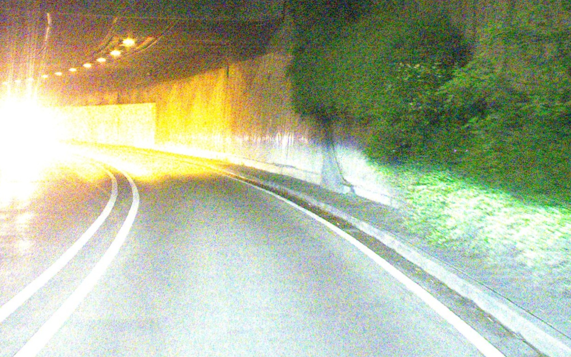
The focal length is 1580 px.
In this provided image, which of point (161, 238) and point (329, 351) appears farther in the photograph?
point (161, 238)

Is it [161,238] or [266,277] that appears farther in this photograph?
[161,238]

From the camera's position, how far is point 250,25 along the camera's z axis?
5377 cm

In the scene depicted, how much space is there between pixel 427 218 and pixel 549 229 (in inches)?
284

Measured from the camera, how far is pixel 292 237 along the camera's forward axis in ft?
72.0

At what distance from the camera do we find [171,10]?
165ft

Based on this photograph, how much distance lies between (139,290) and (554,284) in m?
3.79

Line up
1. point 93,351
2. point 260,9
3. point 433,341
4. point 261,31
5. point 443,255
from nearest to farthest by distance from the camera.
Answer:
point 93,351
point 433,341
point 443,255
point 260,9
point 261,31

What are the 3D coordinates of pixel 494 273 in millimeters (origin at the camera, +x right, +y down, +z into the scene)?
(2082, 935, 15757)

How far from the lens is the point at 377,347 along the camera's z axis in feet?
36.3

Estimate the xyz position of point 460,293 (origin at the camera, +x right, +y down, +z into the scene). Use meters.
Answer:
(1.65, 1.08, 14.99)

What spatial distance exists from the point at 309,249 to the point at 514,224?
18.0 feet

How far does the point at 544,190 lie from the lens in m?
13.5

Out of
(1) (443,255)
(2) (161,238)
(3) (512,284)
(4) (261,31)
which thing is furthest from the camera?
(4) (261,31)

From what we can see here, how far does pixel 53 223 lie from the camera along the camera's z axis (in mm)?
23426

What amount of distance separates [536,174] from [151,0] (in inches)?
1453

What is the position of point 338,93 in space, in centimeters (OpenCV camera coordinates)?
(111, -177, 3306)

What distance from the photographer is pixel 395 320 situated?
12.7 meters

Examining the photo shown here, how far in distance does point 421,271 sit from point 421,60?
28.9 feet

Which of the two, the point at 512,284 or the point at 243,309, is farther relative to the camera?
the point at 512,284

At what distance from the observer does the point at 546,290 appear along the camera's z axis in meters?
13.8

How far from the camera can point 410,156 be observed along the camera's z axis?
72.5 ft

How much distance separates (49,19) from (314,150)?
16.6 meters
